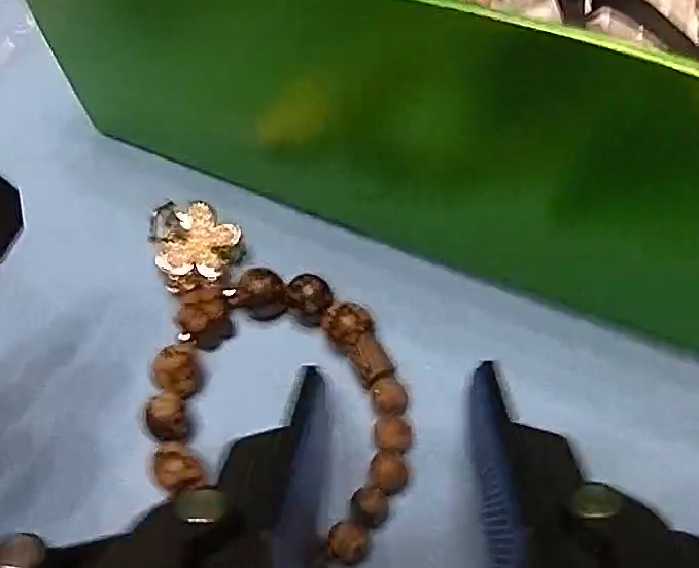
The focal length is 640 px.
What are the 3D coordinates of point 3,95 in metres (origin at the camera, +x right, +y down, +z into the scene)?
(-0.142, -0.072, 0.222)

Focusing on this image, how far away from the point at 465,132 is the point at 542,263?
3.7 cm

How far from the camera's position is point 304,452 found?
101mm

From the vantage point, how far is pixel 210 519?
7.9 cm

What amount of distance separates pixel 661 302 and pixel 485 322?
4.0 centimetres

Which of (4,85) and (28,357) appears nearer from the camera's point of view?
(28,357)

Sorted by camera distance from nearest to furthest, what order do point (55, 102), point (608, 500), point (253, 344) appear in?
1. point (608, 500)
2. point (253, 344)
3. point (55, 102)

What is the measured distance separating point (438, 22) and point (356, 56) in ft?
0.07

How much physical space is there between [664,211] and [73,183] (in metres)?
0.17

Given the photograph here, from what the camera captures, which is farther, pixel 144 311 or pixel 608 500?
pixel 144 311

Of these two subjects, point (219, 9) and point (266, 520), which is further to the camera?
point (219, 9)

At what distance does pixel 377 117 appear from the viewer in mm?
115

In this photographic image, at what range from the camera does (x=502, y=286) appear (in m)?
0.14

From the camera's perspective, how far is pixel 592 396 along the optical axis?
0.13 m

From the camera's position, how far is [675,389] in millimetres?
123

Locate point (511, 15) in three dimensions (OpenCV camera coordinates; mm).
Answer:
(23, -38, 82)

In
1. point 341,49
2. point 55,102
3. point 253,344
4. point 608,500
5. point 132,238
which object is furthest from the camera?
point 55,102

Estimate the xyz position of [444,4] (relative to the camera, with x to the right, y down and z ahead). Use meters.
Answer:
(0.013, -0.041, 0.085)

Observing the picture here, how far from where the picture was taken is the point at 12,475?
5.39 inches

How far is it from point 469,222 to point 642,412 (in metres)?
0.06

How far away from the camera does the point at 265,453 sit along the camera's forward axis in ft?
0.31

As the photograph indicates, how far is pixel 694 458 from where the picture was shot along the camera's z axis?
0.377 ft

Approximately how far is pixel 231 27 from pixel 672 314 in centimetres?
10.6
